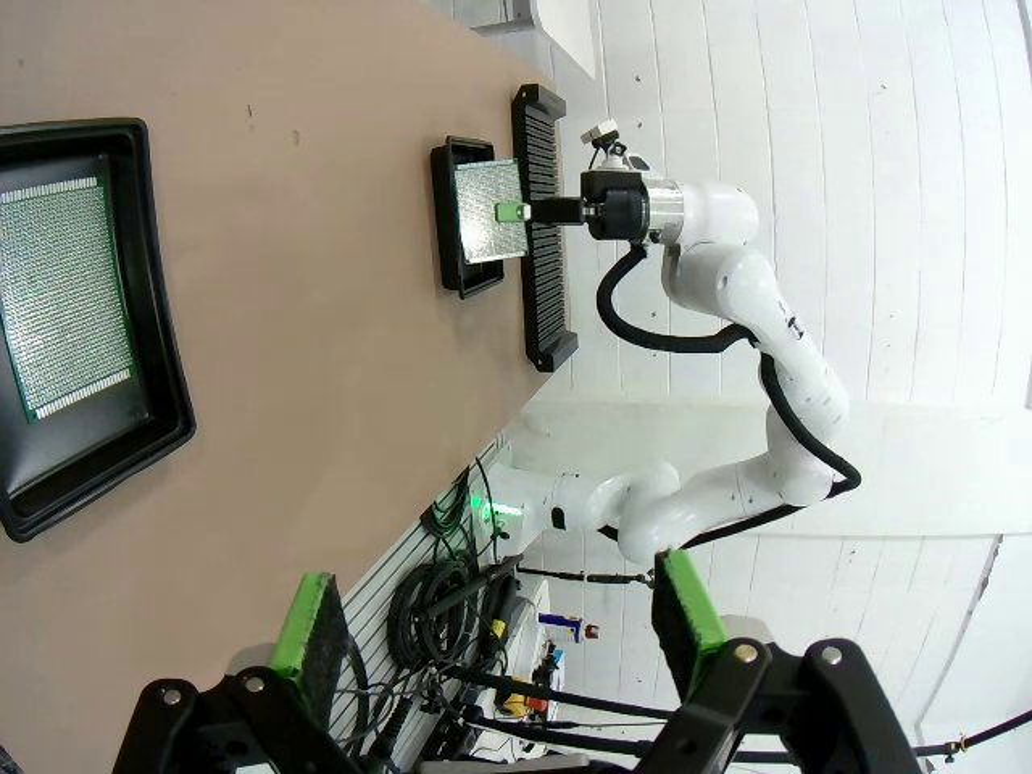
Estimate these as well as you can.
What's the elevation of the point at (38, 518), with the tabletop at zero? 2.8cm
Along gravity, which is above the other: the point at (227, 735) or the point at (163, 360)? the point at (227, 735)
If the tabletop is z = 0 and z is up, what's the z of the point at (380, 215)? 0.0cm
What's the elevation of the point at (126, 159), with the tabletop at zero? 1.9cm
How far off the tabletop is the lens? 30.7cm
